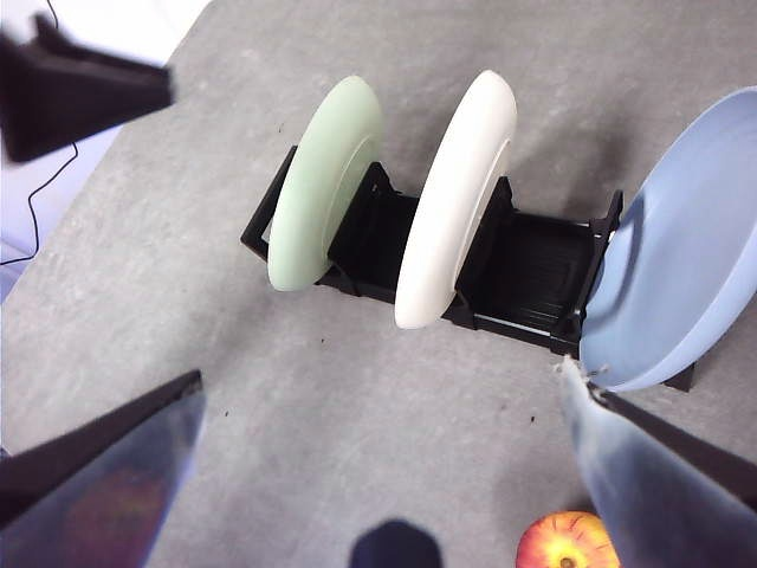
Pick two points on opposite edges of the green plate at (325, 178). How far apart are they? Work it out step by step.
True size ≈ 17.9 cm
Edge pixels: (277, 289), (367, 84)
Apparent size = √((367 - 277)² + (289 - 84)²) = 224 px
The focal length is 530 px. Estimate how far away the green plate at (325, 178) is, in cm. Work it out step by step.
Distance = focal length · true size / apparent size = 530 · 17.9 / 224 = 42.4 cm
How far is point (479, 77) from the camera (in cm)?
33.5
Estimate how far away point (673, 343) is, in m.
0.266
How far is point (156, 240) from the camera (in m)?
0.707
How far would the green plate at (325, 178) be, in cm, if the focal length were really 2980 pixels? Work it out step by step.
Distance = focal length · true size / apparent size = 2980 · 17.9 / 224 = 238.1 cm
